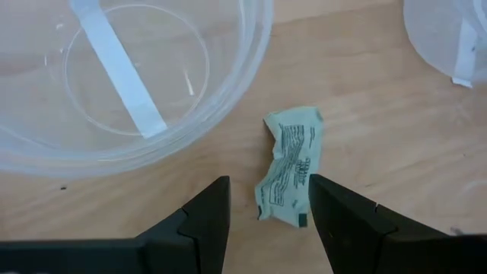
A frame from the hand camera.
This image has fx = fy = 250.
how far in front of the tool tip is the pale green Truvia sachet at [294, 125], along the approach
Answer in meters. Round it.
Approximately 0.02 m.
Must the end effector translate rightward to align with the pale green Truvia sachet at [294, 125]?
yes
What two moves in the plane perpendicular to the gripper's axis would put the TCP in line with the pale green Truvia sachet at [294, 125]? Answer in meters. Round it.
0.01 m to the right, 0.02 m up.
